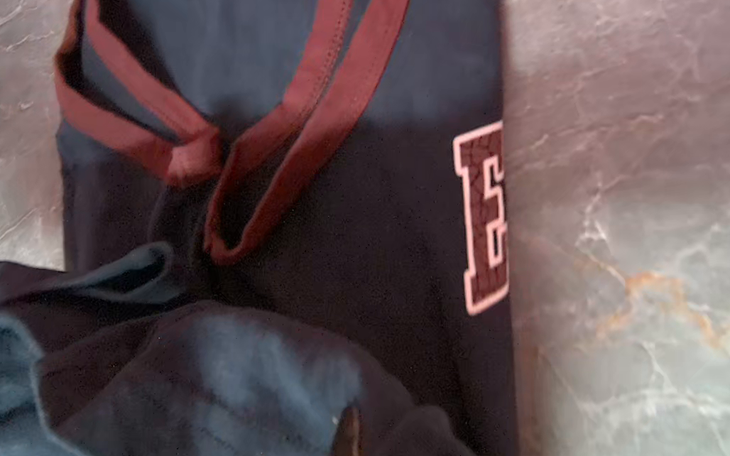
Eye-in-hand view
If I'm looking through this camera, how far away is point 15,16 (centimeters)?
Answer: 31.1 cm
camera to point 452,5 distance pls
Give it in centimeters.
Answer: 18.2 cm
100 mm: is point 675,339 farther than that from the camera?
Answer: yes
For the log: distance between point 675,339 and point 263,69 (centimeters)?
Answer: 18.8 cm
